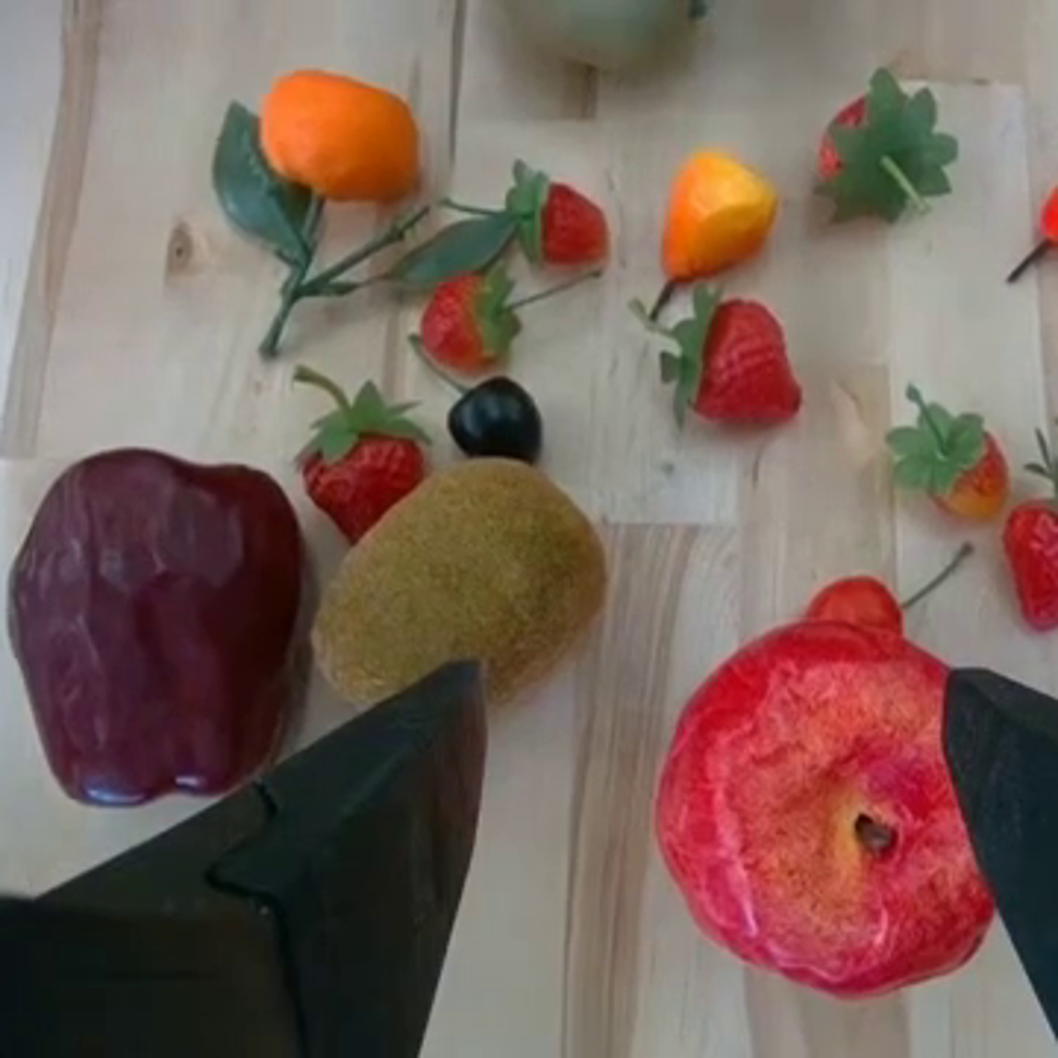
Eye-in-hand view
- Is the 3 cm opening of the gripper wide enough for the brown kiwi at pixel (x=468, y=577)? (Y/N)
- N
- Horizontal direction for moving the large magenta-red fruit at pixel (x=163, y=562) to the brown kiwi? (left/right)
- right
